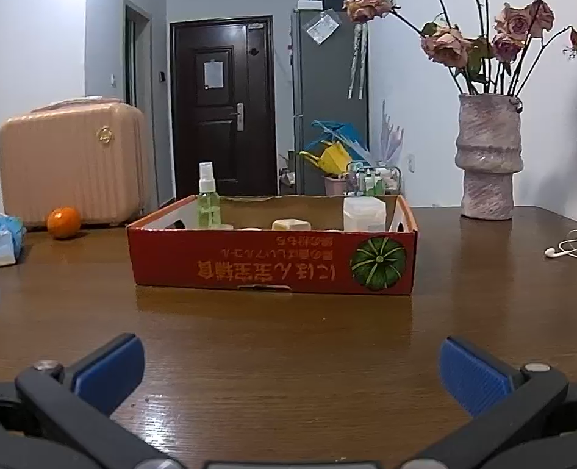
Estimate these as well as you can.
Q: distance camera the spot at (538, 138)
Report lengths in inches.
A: 36.5 in
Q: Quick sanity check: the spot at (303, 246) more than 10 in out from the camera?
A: yep
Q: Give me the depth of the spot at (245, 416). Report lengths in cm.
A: 27.9 cm
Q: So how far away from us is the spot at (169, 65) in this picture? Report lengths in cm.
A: 476.2 cm
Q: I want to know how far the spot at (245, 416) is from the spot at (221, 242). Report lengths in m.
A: 0.234 m
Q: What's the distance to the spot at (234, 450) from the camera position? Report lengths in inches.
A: 9.7 in
